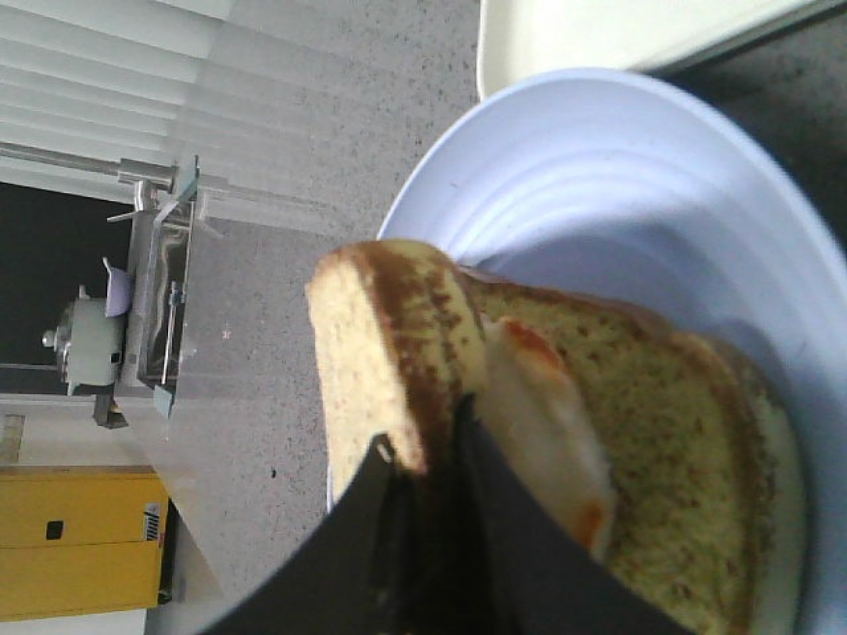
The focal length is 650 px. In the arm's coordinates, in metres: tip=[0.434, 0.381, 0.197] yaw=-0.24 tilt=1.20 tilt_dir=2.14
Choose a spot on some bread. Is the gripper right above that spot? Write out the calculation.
Bread: at (383, 339)
Spot straight below the gripper: (588, 484)
Gap right in the image ≈ 0.015 m, after correcting for the viewing angle (in raw pixels, the point is left of the landing spot)
Gap up in the image ≈ 0.020 m
Image right, in the arm's axes = (cos(yaw), sin(yaw)) = (cos(-0.24), sin(-0.24)) = (0.971, -0.238)
Image up, in the arm's axes = (-sin(yaw), cos(yaw)) = (0.238, 0.971)
Move = gap right × image right + gap up × image up = 0.015 × (0.971, -0.238) + 0.020 × (0.238, 0.971) = (0.019, 0.016) m
Target = tip + move = (0.434, 0.381) + (0.019, 0.016) = (0.453, 0.397) m
Length of the move = √(0.019² + 0.016²) = 0.025 m
Lined up (within 0.02 m)? 0.025 ≥ 0.02, so no
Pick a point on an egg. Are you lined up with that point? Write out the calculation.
Egg: at (530, 397)
Spot straight below the gripper: (588, 484)
Gap right in the image ≈ -0.001 m
Gap up in the image ≈ 0.016 m
Image right, in the arm's axes = (cos(yaw), sin(yaw)) = (cos(-0.24), sin(-0.24)) = (0.971, -0.238)
Image up, in the arm's axes = (-sin(yaw), cos(yaw)) = (0.238, 0.971)
Move = gap right × image right + gap up × image up = -0.001 × (0.971, -0.238) + 0.016 × (0.238, 0.971) = (0.003, 0.016) m
Target = tip + move = (0.434, 0.381) + (0.003, 0.016) = (0.437, 0.397) m
Length of the move = √(0.003² + 0.016²) = 0.016 m
Lined up (within 0.02 m)? 0.016 < 0.02, so yes
